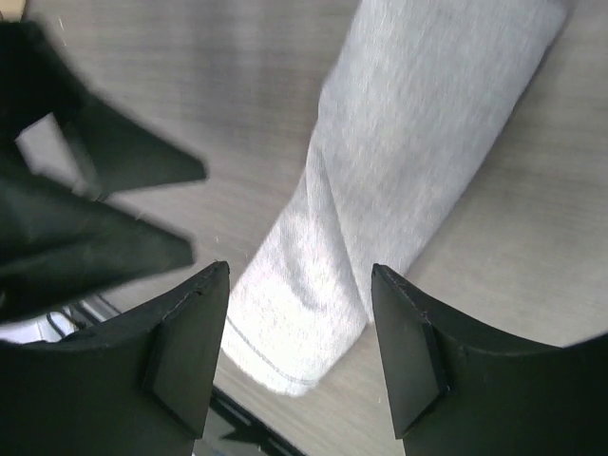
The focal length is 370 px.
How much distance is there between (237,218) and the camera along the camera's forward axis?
29.2 centimetres

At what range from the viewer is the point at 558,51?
0.147 metres

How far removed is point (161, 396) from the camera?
79mm

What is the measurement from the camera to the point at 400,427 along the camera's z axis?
10.2cm

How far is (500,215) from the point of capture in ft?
0.581

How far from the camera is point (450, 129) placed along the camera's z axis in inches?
6.12

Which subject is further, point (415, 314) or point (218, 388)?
point (218, 388)

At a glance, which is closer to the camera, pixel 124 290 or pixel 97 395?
pixel 97 395

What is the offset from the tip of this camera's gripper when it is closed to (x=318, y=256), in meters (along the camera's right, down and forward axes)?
(0.010, -0.001, 0.065)

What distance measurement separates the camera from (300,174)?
242mm

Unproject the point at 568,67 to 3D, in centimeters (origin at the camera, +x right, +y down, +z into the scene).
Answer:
(10.5, -6.3, 14.6)

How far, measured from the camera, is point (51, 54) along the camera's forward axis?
0.195 m

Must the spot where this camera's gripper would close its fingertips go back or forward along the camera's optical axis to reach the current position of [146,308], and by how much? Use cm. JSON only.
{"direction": "back", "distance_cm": 5.4}

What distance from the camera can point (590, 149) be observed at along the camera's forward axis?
0.491 ft

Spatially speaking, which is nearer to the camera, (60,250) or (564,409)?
(564,409)

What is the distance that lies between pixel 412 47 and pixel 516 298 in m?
0.129

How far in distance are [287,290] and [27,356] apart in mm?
185

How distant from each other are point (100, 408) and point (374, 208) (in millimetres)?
148

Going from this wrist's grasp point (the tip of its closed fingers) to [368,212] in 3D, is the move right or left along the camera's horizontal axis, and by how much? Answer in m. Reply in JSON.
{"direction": "right", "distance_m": 0.034}

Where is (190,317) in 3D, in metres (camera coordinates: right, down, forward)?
(-0.030, 0.024, 0.098)

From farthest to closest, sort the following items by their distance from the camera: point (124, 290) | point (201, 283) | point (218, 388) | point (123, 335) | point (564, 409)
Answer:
point (124, 290)
point (218, 388)
point (201, 283)
point (123, 335)
point (564, 409)

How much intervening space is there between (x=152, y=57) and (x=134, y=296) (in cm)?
28.0

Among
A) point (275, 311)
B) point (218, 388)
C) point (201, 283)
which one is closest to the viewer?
point (201, 283)

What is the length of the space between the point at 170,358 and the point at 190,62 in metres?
0.249

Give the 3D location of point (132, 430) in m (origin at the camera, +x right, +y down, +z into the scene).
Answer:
(-0.033, 0.039, 0.071)

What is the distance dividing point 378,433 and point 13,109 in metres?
0.301

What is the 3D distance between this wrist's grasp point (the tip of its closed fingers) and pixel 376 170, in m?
0.064
